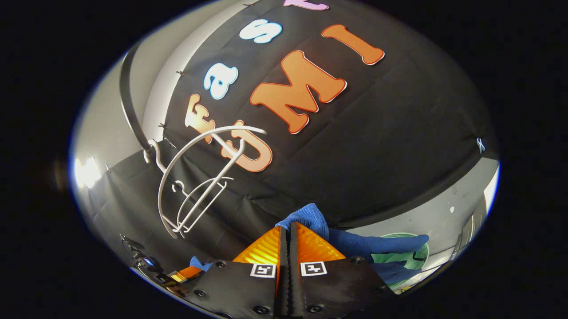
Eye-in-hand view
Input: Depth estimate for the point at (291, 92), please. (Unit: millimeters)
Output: 557
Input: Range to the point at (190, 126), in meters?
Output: 0.817
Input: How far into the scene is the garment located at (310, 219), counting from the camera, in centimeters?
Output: 14.1
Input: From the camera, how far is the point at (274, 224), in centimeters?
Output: 99.5
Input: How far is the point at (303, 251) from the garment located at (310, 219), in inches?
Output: 2.4
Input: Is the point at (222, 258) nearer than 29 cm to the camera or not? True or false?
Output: False
